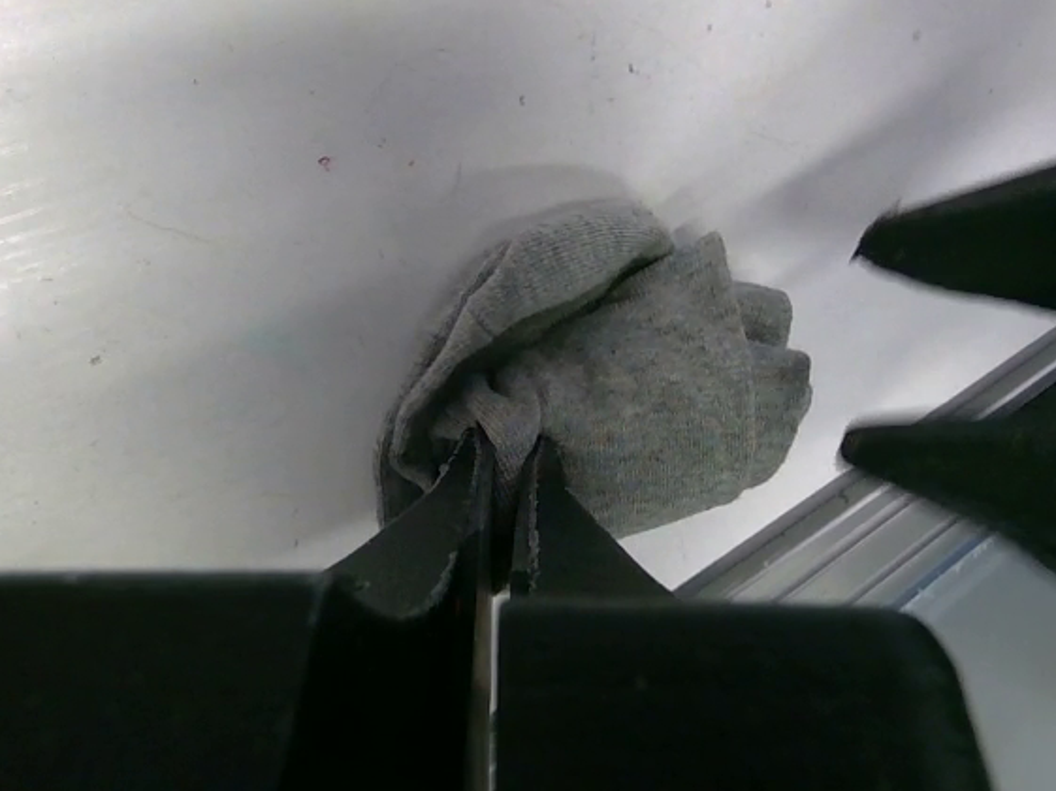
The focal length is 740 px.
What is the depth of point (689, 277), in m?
0.165
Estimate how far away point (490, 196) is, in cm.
16.2
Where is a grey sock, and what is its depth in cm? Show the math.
Position in the image: (610, 343)
Opposite edges: (420, 356), (807, 379)
Apparent size = √((807 − 420)² + (379 − 356)²) = 388 px
True size ≈ 8.7 cm
Distance from the camera = focal length × true size / apparent size = 740 × 8.7 / 388 = 16.6 cm
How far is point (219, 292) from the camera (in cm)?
14.0
